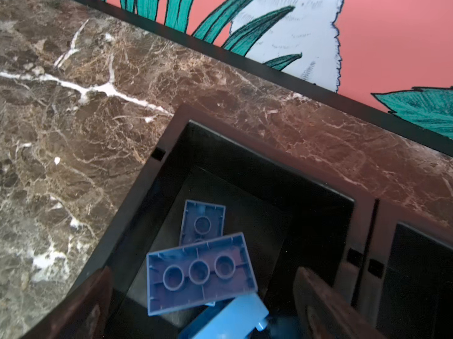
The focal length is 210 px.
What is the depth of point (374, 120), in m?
0.231
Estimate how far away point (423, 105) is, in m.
0.213
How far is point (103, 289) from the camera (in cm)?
8.6
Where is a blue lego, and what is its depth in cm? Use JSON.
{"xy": [202, 273], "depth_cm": 12.7}
